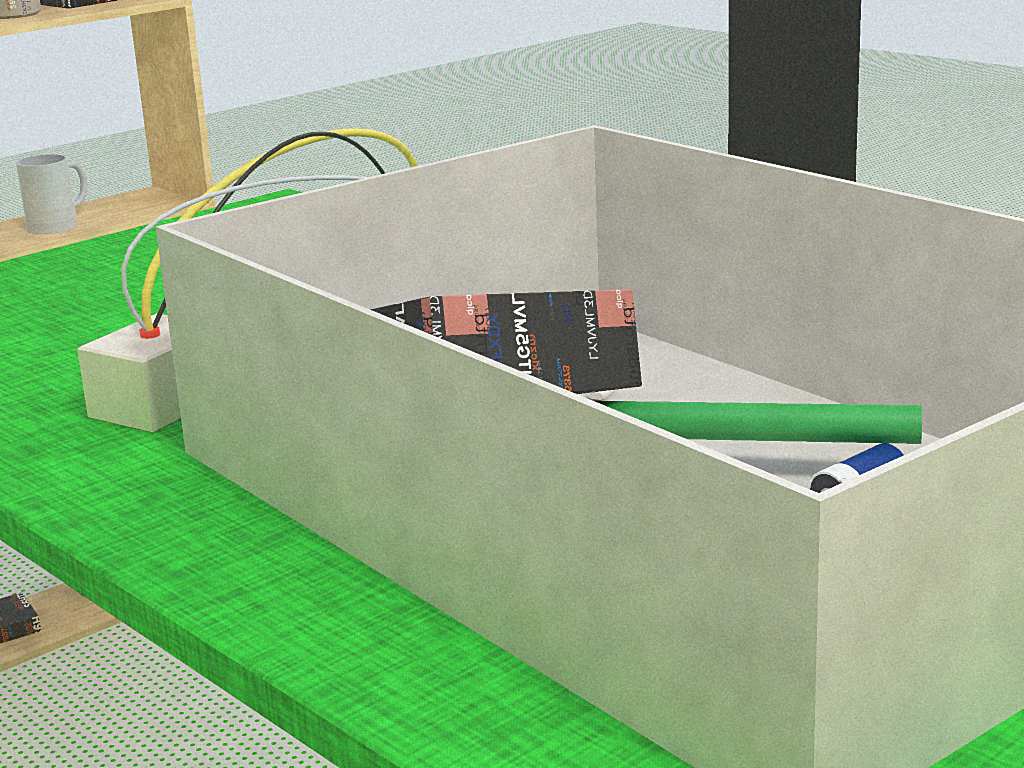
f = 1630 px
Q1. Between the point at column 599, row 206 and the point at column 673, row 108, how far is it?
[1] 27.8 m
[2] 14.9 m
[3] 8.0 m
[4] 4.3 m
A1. 4

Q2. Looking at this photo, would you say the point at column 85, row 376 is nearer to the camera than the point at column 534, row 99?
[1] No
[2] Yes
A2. 2

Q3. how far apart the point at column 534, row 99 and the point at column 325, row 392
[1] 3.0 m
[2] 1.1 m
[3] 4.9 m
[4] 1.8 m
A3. 3

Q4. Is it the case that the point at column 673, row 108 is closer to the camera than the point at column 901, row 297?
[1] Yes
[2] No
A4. 2

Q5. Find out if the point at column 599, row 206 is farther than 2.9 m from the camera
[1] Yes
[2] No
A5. 2

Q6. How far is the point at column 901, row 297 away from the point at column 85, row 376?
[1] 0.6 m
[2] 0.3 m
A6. 1

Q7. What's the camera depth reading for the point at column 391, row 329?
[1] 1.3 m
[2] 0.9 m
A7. 2

